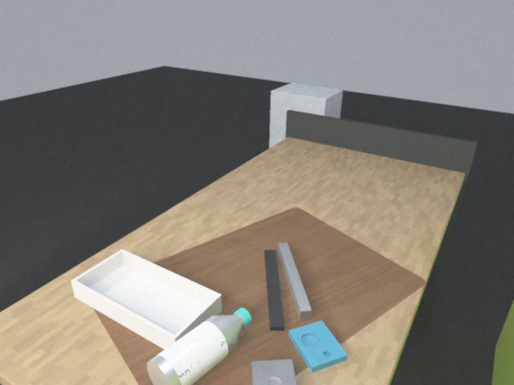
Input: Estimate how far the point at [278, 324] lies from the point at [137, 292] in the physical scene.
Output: 0.283 meters.
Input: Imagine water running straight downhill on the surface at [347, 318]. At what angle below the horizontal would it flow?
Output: 0°.
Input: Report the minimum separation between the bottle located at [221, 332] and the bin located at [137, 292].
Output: 0.009 meters.
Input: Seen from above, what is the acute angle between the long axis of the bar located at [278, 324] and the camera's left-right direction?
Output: 88°.
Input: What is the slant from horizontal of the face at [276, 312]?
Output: 0°.
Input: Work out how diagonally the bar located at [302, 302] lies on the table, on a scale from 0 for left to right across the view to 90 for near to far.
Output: 82°.
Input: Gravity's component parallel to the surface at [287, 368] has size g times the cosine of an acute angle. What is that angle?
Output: 90°.
